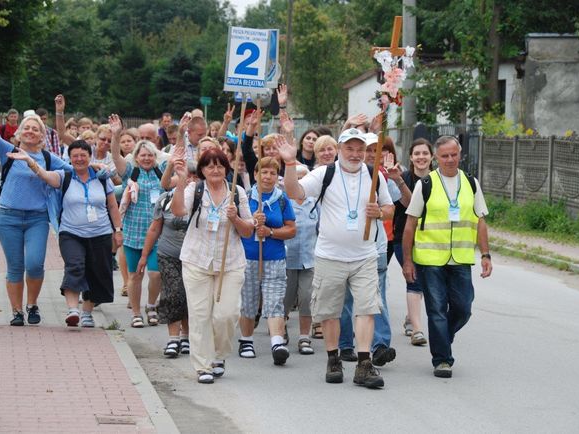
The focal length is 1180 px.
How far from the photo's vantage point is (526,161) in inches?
950

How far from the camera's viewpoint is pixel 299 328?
11.4 meters

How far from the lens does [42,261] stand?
35.8 ft

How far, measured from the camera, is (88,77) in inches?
2771

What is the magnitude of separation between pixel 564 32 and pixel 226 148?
24.6 m

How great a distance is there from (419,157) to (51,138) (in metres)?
7.10

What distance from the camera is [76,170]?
11026 mm

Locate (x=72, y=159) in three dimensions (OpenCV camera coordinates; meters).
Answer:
(-2.02, -0.53, 10.98)

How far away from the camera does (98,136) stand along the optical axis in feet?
47.4

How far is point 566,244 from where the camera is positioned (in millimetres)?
19729

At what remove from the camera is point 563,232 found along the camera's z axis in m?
20.9

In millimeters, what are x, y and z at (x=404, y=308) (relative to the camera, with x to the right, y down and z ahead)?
(1270, 1011, 13037)

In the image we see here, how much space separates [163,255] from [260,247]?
915 millimetres

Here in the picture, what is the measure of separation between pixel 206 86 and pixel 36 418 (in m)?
69.9

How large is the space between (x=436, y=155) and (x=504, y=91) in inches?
1157

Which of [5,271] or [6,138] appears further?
[6,138]

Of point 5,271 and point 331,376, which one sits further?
point 5,271

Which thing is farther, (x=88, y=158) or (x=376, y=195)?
(x=88, y=158)

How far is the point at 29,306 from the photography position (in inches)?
437

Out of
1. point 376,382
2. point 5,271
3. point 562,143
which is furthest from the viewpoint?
point 562,143

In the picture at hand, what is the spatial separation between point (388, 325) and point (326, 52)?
48.0 m

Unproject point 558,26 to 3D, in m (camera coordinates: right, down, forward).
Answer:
(7.71, -5.46, 33.80)

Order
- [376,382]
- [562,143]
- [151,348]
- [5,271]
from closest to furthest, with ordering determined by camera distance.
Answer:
1. [376,382]
2. [151,348]
3. [5,271]
4. [562,143]
